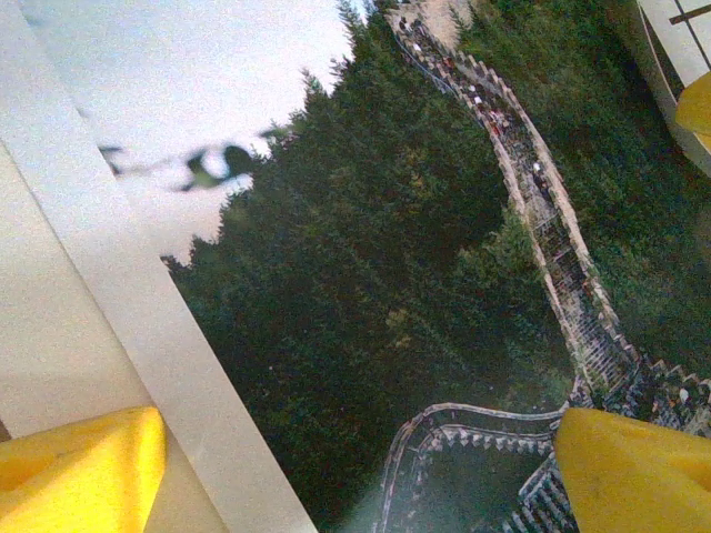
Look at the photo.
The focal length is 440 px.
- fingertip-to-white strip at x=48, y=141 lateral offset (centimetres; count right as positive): -7.1
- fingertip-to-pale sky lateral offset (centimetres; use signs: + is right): -4.9
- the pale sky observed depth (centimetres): 11.4
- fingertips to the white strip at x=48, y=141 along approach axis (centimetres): 3.2
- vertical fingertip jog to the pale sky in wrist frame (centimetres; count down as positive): -6.7
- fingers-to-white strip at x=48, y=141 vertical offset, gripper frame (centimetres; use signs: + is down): -5.4
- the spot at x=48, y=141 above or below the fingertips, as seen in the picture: above
